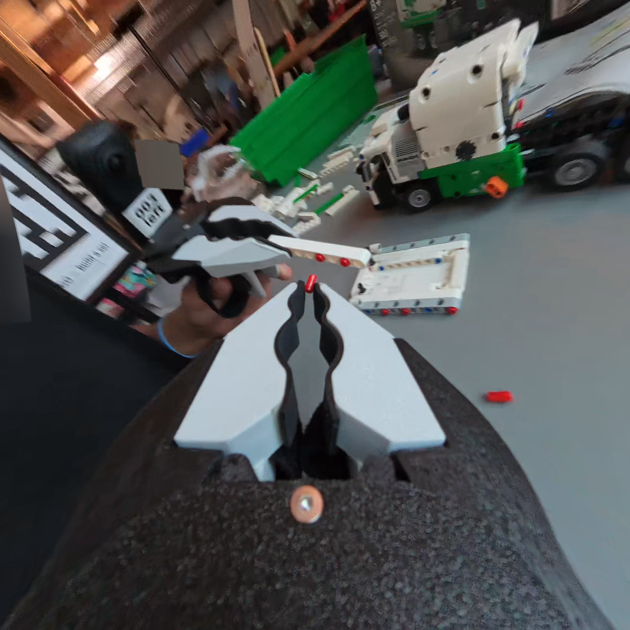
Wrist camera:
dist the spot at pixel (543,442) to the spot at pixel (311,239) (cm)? around 30.4 cm
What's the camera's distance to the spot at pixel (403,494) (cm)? around 5.1 cm
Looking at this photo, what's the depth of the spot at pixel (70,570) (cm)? around 4.5 cm
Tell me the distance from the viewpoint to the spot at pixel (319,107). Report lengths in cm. around 51.0 cm
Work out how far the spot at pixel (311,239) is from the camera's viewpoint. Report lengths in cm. around 36.3 cm
